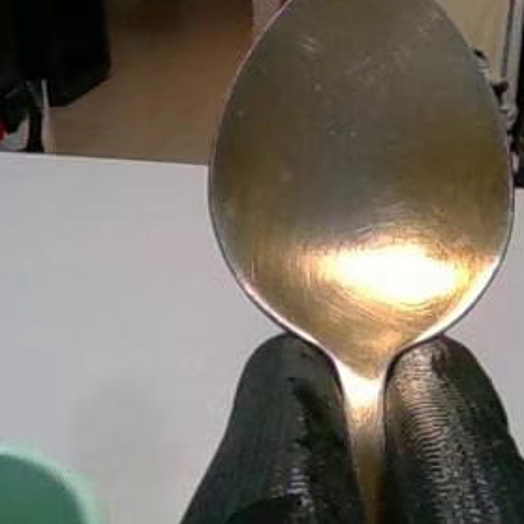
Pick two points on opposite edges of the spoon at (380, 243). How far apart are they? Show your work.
True size ≈ 4.0 cm
Edges: (262, 305), (510, 176)
Size in pixels = √((510 - 262)² + (305 - 176)²) = 280 px
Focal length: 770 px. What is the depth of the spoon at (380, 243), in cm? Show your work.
Distance = focal length · true size / size in pixels = 770 · 4.0 / 280 = 11.0 cm
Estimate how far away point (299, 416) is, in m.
0.075
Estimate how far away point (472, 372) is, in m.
0.093
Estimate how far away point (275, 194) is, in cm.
11.3
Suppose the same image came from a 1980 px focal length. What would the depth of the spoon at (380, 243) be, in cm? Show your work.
Distance = focal length · true size / size in pixels = 1980 · 4.0 / 280 = 28.3 cm
